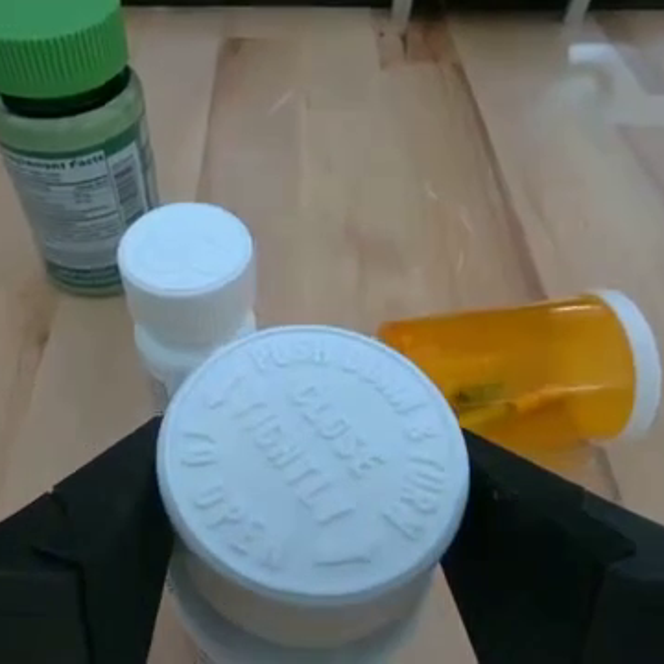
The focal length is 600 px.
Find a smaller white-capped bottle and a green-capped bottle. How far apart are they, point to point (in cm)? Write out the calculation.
Smaller white-capped bottle: pixel (189, 277), depth ≈ 14.2 cm
Green-capped bottle: pixel (61, 150), depth ≈ 17.8 cm
Offset in the image plane ≈ 5.9 cm
Depth offset = 17.8 - 14.2 = 3.6 cm
Straight-line distance = √(offset in the image plane² + depth offset²) = √(5.9² + 3.6²) = 6.9 cm
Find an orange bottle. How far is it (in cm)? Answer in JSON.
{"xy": [521, 369], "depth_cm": 16.6}
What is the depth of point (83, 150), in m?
0.18
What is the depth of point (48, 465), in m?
0.18
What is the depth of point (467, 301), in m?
0.22
